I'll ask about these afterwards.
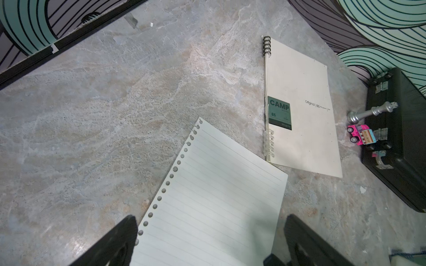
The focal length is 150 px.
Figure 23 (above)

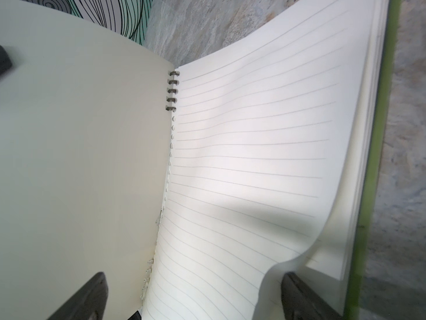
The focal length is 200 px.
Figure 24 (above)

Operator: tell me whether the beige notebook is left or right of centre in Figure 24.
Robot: Left
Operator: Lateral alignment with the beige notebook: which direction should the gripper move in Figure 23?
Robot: Right
